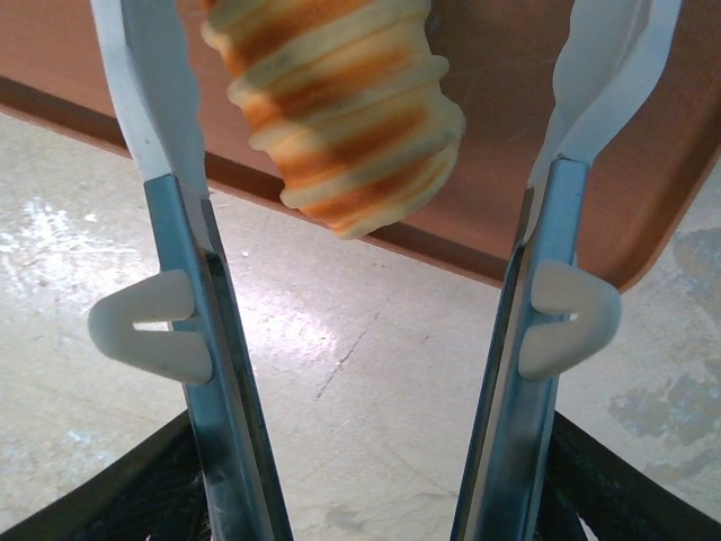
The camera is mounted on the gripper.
What's the range from the camera to the roll at (339, 113)? Answer in a sentence. -> The roll at (339, 113) has a depth from the camera of 4.5 in.
What's the camera's distance to the surface at (30, 200)? Answer in a sentence. -> Along the camera's viewing axis, the surface at (30, 200) is 6.7 in out.
From the camera, how far is the surface at (446, 481)? Answer in a sentence. -> Measured from the camera, the surface at (446, 481) is 9.0 in away.
Checking: how far is the surface at (704, 304) from my camera right now? Answer in a sentence. -> Measured from the camera, the surface at (704, 304) is 8.0 in away.
Is the surface at (657, 401) nearer the camera than the surface at (157, 214), or is it the reverse? Answer in a sentence. -> Between the surface at (657, 401) and the surface at (157, 214), the lens is nearest to the surface at (157, 214).
